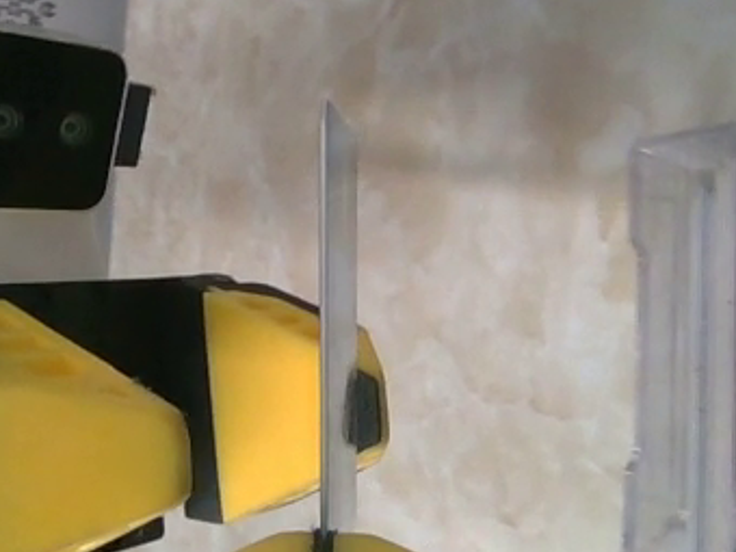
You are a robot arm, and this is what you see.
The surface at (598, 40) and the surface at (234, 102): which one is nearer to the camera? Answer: the surface at (598, 40)
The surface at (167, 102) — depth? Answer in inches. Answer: 23.3 inches
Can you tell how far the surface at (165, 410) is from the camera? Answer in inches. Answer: 5.4 inches
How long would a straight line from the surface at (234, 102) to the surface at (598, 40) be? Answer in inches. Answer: 10.8 inches
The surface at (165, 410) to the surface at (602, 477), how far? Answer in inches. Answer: 6.9 inches
